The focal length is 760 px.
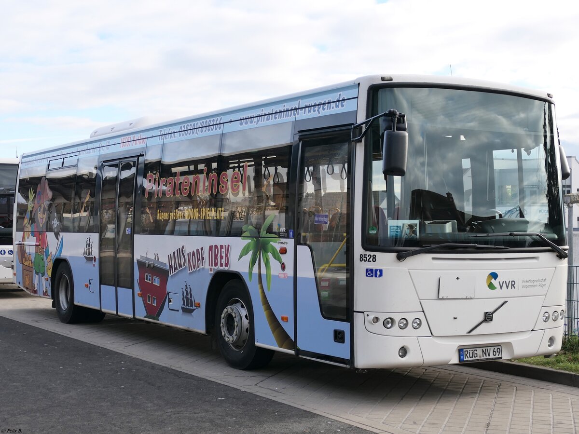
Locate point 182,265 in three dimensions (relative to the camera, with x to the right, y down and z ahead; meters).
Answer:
(-1.47, 0.66, 10.42)

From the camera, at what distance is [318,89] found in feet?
27.3

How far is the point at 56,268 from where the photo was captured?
1447cm

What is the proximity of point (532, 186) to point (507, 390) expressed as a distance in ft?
7.23

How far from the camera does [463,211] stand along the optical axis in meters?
7.56

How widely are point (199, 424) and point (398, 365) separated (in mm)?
1967

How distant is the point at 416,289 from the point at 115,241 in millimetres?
6236

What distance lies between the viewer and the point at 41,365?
9.73 m

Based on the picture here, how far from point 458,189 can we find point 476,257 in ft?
2.28

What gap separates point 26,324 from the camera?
14.1 m

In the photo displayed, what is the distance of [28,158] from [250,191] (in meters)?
8.48

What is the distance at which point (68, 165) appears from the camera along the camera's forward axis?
14.1m

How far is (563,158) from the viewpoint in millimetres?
8570

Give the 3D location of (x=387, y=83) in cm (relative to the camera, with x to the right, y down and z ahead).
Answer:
(97, -131, 752)

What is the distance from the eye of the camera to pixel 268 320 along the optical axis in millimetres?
8703

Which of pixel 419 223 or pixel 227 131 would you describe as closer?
pixel 419 223

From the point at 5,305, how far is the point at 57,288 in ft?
14.3

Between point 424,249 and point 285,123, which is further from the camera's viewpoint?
point 285,123

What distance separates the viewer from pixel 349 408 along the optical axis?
24.5ft

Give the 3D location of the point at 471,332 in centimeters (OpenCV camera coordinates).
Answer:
(181, 115, 756)

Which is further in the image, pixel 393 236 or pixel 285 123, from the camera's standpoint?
pixel 285 123
